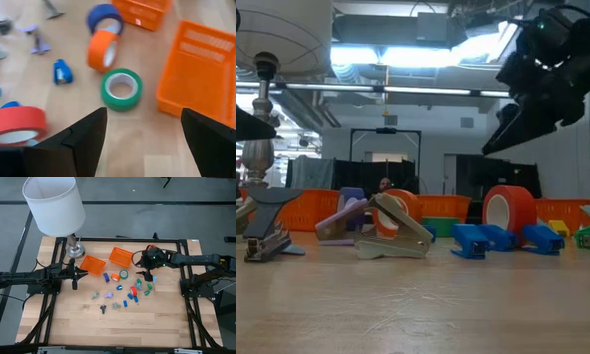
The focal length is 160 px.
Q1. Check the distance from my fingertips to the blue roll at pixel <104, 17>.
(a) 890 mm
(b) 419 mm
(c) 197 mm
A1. (c)

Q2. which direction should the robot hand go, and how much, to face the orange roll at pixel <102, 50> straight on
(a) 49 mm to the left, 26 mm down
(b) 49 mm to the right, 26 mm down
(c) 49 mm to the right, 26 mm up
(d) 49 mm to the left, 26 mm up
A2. (d)

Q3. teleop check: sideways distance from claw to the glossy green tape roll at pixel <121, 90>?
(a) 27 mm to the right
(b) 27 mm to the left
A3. (b)

